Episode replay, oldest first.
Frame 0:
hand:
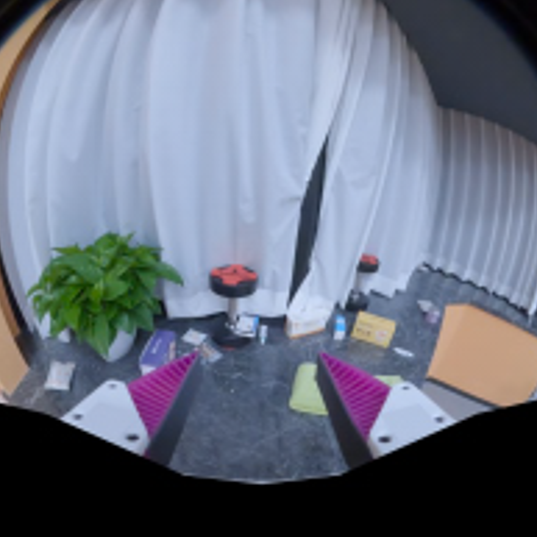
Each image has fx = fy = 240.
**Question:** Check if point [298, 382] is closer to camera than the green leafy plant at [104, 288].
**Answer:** Nope

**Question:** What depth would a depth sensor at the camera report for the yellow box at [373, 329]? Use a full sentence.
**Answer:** The z-distance from the camera to the yellow box at [373, 329] is 90 cm.

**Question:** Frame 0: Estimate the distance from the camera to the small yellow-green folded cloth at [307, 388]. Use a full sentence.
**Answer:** Measured from the camera, the small yellow-green folded cloth at [307, 388] is 66 cm away.

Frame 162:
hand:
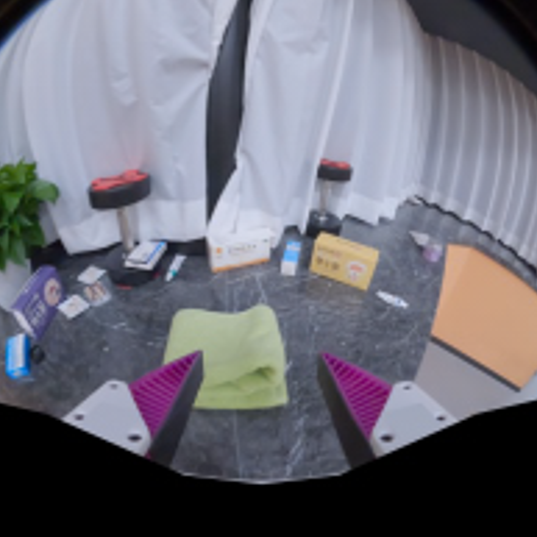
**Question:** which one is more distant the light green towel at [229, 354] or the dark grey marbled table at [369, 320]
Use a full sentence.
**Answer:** Between the light green towel at [229, 354] and the dark grey marbled table at [369, 320], the greater distance from the camera belongs to the dark grey marbled table.

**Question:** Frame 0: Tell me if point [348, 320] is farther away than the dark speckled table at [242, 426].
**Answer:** Yep

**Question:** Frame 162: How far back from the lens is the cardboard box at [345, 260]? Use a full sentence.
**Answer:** Looking through the camera, the cardboard box at [345, 260] is about 61 cm away.

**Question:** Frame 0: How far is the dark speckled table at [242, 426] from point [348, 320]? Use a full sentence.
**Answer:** The distance of the dark speckled table at [242, 426] from point [348, 320] is about 70 cm.

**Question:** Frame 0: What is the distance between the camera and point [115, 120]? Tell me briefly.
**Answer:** Point [115, 120] sits 47 cm from the camera.

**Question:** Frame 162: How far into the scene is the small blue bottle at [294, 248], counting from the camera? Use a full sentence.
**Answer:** The distance between the lens and the small blue bottle at [294, 248] is 69 cm.

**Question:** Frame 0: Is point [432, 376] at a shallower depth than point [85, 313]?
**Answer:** Nope

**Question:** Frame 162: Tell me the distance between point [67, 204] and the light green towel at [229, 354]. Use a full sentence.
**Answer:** The light green towel at [229, 354] lies at a distance from point [67, 204] of about 57 cm.

